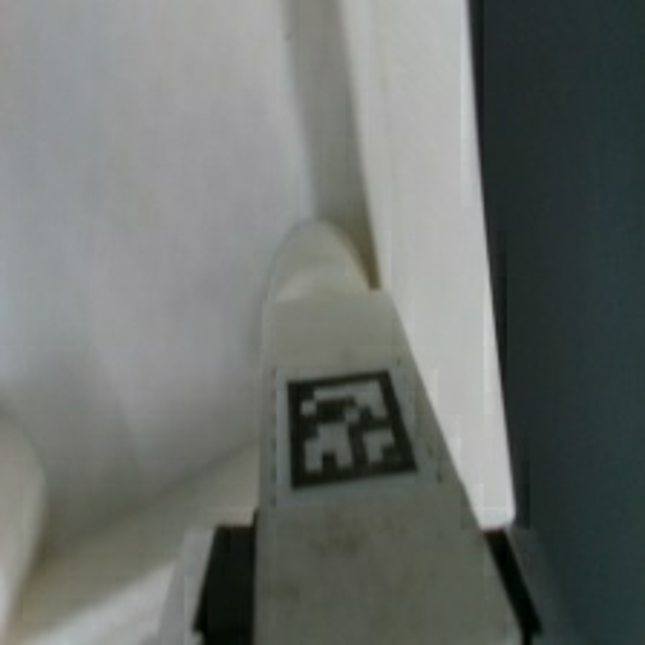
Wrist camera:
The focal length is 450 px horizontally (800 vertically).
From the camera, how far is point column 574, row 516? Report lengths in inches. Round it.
7 in

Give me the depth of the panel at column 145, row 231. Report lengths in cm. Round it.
14 cm

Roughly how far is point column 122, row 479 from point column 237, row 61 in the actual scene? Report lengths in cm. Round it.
9 cm

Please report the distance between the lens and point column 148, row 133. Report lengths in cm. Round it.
14 cm

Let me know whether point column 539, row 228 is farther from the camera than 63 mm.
yes

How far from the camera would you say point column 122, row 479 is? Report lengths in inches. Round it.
6 in

